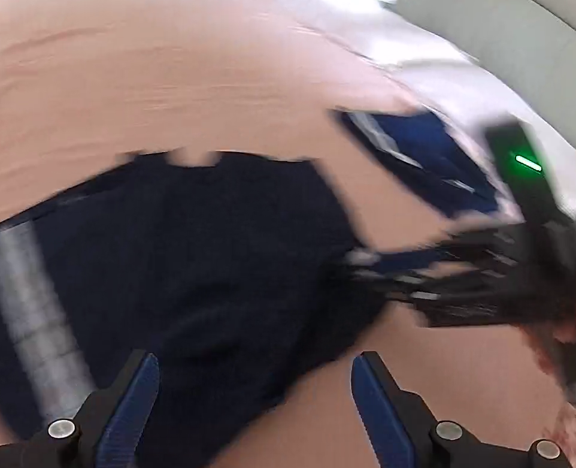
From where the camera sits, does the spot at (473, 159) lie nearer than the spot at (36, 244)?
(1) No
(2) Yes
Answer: 1
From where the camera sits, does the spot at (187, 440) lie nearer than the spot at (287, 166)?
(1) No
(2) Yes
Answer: 2
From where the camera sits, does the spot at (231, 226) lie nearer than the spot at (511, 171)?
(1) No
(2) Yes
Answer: 1
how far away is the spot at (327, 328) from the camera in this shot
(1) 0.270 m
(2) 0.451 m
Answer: 1
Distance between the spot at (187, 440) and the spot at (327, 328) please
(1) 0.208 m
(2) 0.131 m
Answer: 2
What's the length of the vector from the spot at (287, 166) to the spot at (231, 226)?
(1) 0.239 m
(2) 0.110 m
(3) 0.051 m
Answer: 2
